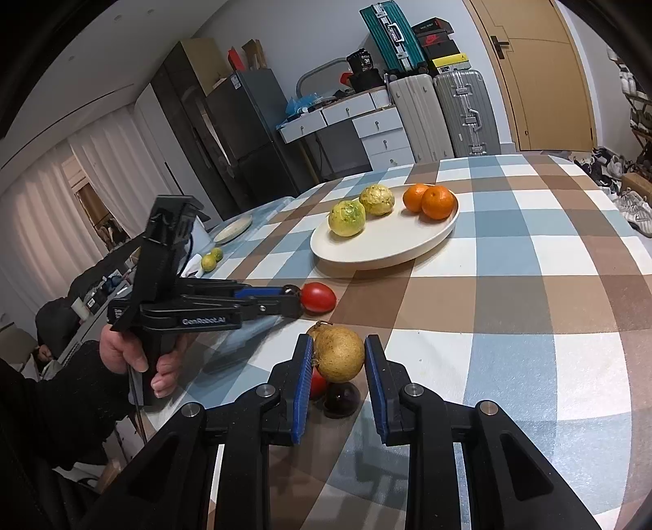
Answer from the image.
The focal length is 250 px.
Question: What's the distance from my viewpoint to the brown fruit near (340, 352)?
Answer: 4.4 inches

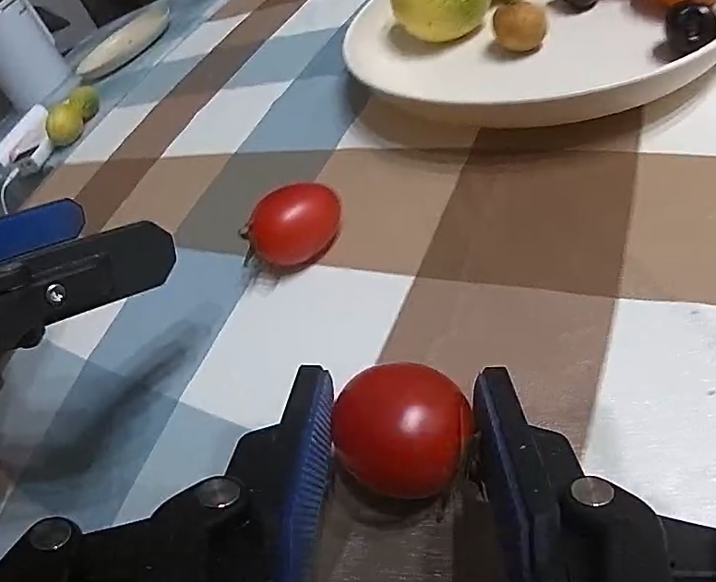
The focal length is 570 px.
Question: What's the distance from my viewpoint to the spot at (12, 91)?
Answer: 37.4 inches

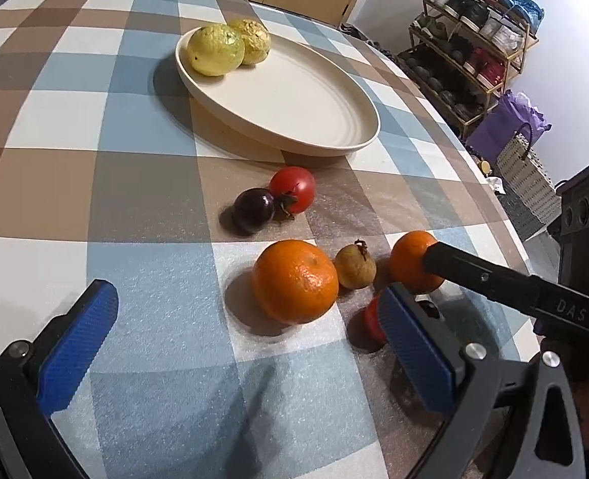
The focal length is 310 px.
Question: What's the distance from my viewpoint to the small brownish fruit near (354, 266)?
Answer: 6.8 inches

